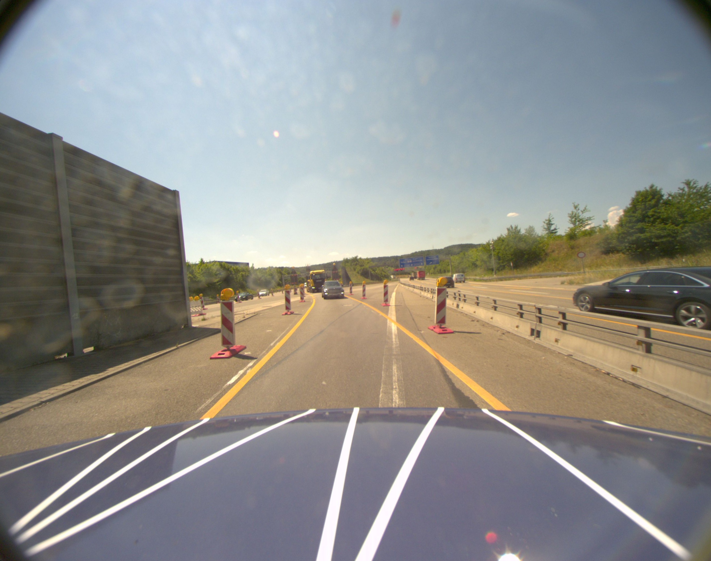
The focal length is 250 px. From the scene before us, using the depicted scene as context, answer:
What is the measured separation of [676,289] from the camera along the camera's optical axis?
6034mm

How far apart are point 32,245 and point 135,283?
2.66 meters

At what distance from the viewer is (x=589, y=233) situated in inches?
1766

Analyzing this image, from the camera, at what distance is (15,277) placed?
18.4 ft

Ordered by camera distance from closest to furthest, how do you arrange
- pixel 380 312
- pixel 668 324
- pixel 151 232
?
1. pixel 668 324
2. pixel 151 232
3. pixel 380 312

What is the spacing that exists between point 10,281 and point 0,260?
0.48 meters

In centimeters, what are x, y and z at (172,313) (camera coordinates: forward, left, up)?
(976, 720, -118)

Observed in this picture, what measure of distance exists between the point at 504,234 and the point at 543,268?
1503cm

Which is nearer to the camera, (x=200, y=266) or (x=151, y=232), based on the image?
(x=151, y=232)

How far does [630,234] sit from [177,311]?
167ft

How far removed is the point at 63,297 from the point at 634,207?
2101 inches

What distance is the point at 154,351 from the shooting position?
7.02 metres

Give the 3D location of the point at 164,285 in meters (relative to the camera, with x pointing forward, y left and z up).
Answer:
(9.56, 7.38, -0.08)

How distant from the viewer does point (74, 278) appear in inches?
264

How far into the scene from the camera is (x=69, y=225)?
6732 millimetres

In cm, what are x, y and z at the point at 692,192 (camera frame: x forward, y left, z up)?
(2983, -4007, 1078)

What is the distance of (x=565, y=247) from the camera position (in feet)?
150

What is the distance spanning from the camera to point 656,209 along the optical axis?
103 feet

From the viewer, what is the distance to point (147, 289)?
8.85 metres

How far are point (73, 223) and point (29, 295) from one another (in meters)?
2.14

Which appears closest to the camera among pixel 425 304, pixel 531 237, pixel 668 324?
pixel 668 324

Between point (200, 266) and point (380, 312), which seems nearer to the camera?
point (380, 312)

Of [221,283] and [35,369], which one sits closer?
[35,369]
